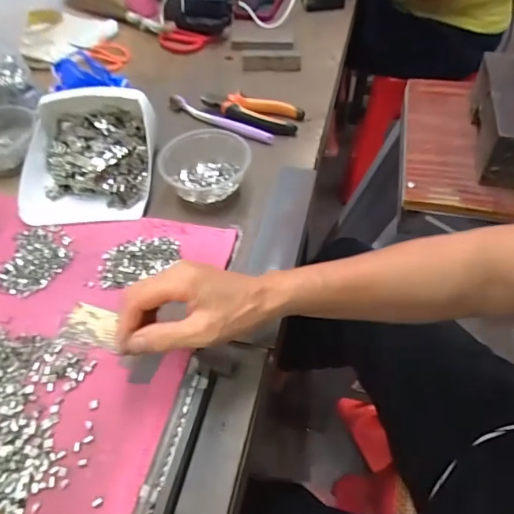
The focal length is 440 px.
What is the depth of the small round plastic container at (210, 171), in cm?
53.5
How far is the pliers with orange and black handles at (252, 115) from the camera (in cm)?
64.1
